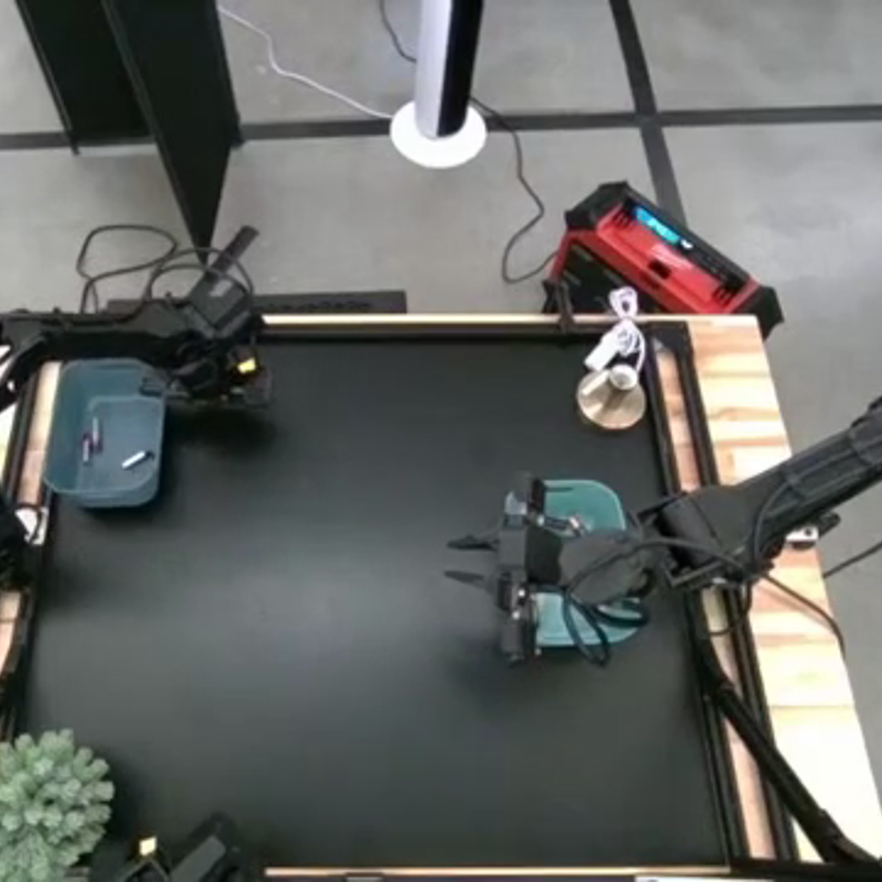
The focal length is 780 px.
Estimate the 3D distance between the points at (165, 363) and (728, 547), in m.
0.610
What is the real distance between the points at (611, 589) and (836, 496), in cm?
32.3
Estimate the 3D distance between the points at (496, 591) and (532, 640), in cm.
5.8
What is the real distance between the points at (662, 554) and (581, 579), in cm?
8.6
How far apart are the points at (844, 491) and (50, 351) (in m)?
0.803
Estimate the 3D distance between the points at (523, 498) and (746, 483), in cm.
20.1
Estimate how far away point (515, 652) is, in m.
0.742
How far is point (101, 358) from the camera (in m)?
0.826
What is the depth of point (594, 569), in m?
0.660
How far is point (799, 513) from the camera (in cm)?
83.2
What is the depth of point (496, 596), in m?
0.767
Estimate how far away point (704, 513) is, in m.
0.696
